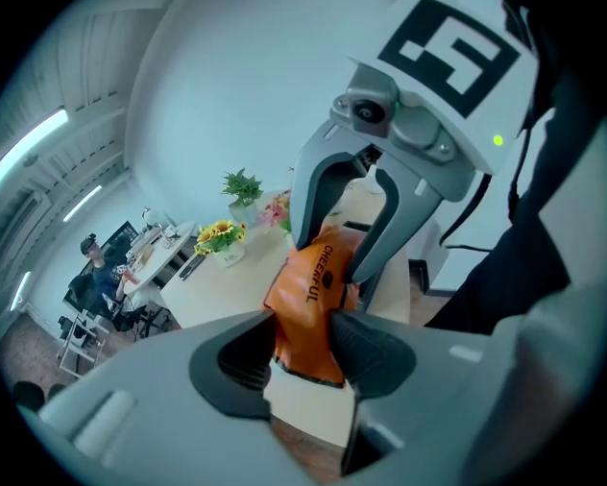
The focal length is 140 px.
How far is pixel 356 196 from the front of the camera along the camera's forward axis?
25.20 inches

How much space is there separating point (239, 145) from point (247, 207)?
683mm

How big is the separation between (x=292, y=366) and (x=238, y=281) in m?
0.439

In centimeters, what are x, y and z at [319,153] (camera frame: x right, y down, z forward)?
(1.1, -6.4, 9.3)

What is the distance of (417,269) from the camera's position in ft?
3.259

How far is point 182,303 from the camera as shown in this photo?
17.81 inches

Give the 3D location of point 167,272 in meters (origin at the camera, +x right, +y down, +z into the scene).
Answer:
(-1.548, 0.342, 1.281)

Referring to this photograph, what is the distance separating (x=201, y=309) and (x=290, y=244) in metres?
0.385

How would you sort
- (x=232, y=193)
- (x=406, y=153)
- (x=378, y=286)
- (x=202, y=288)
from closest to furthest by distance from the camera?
(x=406, y=153), (x=378, y=286), (x=202, y=288), (x=232, y=193)

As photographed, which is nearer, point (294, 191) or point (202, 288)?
point (294, 191)

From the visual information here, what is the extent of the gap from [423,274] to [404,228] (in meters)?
1.217

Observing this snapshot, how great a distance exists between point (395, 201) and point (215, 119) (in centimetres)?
144.7

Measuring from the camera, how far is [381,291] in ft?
1.007

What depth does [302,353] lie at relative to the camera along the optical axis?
0.085m

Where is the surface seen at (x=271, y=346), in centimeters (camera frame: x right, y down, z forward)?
(-2.1, 6.9, 8.4)

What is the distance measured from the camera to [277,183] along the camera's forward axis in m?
1.084

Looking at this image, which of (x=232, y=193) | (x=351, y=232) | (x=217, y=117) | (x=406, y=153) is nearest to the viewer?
(x=406, y=153)

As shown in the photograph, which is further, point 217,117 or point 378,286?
point 217,117

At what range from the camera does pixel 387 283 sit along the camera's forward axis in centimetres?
31.4

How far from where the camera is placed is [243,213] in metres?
0.685

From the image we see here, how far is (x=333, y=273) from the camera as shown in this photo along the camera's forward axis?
0.113 meters

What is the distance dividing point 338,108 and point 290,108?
943 mm

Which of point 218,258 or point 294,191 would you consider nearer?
point 294,191
